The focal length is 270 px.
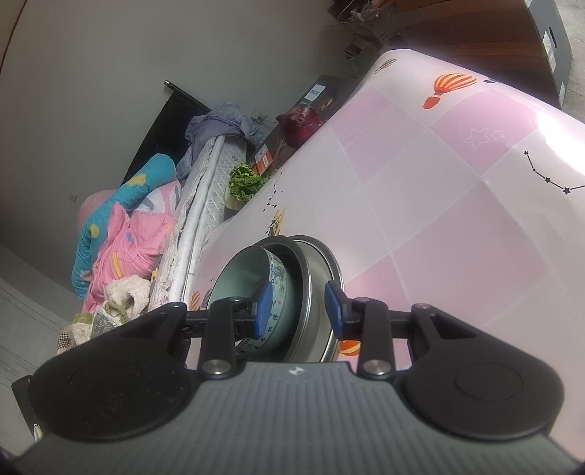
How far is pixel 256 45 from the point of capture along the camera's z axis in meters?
1.51

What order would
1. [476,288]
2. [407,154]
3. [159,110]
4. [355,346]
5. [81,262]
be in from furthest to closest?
[159,110] → [81,262] → [407,154] → [355,346] → [476,288]

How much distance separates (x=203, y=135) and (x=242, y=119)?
0.832ft

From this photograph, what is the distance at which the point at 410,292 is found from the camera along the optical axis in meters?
0.20

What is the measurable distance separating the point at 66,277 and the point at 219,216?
10.390ft

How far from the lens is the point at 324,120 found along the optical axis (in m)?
0.63

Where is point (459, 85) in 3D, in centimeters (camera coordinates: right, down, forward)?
(19.7, -16.7, 25.5)

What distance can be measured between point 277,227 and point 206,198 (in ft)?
2.35

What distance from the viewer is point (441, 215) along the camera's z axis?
0.21m

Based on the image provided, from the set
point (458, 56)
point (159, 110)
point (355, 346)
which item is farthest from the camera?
point (159, 110)

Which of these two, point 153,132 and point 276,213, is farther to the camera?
point 153,132

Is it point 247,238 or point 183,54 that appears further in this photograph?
point 183,54

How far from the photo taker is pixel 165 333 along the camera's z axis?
0.07m

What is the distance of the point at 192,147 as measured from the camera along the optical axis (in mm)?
1486

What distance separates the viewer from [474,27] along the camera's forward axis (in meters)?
0.52

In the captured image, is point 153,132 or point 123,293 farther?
point 153,132

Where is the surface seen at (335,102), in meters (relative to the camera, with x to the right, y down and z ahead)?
(0.097, -0.303, 0.631)

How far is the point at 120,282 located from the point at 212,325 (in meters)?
0.88

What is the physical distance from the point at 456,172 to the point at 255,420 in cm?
24.0

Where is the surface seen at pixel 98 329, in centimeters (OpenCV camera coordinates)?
(-57.5, 30.6, 59.6)

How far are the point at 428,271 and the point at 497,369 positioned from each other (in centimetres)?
15.7

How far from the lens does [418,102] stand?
0.972 feet

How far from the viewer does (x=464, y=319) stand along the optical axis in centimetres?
15.1
